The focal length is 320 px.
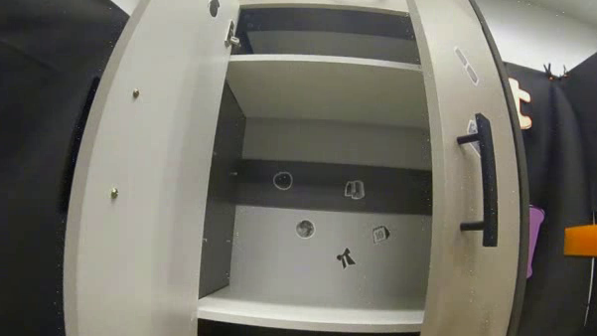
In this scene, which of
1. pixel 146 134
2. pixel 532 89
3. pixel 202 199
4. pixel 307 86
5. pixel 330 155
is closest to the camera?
pixel 146 134

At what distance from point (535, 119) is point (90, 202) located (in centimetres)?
137.3

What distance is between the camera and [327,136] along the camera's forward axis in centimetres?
72.7

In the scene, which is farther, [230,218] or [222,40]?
[230,218]

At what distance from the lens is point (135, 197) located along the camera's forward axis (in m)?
0.231

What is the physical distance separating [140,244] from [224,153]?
340 mm

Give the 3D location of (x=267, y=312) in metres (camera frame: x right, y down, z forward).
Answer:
(-0.043, 0.232, 0.414)

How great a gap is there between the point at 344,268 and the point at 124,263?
1.767ft

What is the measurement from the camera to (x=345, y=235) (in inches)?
26.73

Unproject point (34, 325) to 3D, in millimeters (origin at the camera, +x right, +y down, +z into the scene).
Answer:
(-681, 423, 511)

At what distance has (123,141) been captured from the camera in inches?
8.24

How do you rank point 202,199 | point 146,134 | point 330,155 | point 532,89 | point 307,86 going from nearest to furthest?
1. point 146,134
2. point 202,199
3. point 307,86
4. point 330,155
5. point 532,89

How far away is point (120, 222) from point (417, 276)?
655 millimetres

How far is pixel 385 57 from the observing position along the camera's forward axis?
699 mm

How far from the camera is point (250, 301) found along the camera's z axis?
49.5cm

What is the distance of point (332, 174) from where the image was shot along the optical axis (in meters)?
0.707

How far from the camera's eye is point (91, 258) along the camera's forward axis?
0.164 m

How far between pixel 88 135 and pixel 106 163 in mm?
26

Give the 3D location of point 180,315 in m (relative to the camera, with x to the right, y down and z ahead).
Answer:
(-0.137, 0.190, 0.317)

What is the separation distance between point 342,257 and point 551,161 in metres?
0.980

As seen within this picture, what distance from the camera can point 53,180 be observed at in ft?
2.211

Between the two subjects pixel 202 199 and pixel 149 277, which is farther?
pixel 202 199

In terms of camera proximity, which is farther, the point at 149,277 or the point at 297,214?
the point at 297,214
